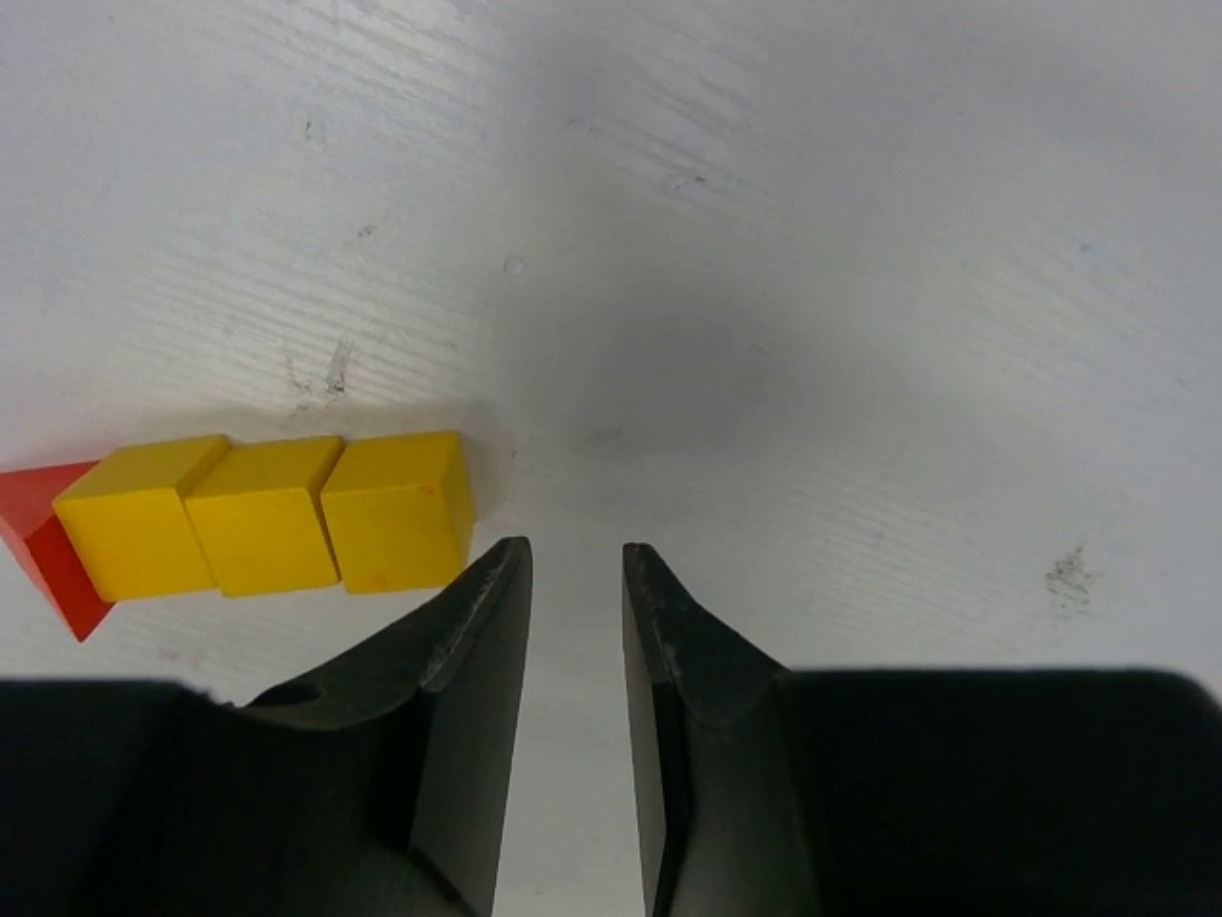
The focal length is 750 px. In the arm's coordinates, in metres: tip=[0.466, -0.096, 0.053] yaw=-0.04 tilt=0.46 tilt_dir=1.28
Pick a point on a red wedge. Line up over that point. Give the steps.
Red wedge: at (48, 545)
Spot straight below the gripper: (565, 489)
Error right in the image ≈ -0.101 m
Error up in the image ≈ 0.005 m, after correcting for the viewing angle (in raw pixels, the point is below the landing spot)
Image right, in the arm's axes = (cos(yaw), sin(yaw)) = (cos(-0.04), sin(-0.04)) = (0.999, -0.040)
Image up, in the arm's axes = (-sin(yaw), cos(yaw)) = (0.040, 0.999)
Move = error right × image right + error up × image up = -0.101 × (0.999, -0.040) + 0.005 × (0.040, 0.999) = (-0.101, 0.009) m
New position = tip + move = (0.466, -0.096) + (-0.101, 0.009) = (0.365, -0.087) m
Distance to move = √((-0.101)² + 0.009²) = 0.101 m
Already lined up (within 0.02 m)? 0.101 ≥ 0.02, so no
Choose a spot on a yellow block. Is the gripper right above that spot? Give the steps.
Yellow block: at (268, 516)
Spot straight below the gripper: (565, 489)
Error right in the image ≈ -0.060 m
Error up in the image ≈ 0.008 m, after correcting for the viewing angle (in raw pixels, the point is below the landing spot)
Image right, in the arm's axes = (cos(yaw), sin(yaw)) = (cos(-0.04), sin(-0.04)) = (0.999, -0.040)
Image up, in the arm's axes = (-sin(yaw), cos(yaw)) = (0.040, 0.999)
Move = error right × image right + error up × image up = -0.060 × (0.999, -0.040) + 0.008 × (0.040, 0.999) = (-0.060, 0.010) m
New position = tip + move = (0.466, -0.096) + (-0.060, 0.010) = (0.406, -0.086) m
Distance to move = √((-0.060)² + 0.010²) = 0.061 m
Lined up (within 0.02 m)? 0.061 ≥ 0.02, so no
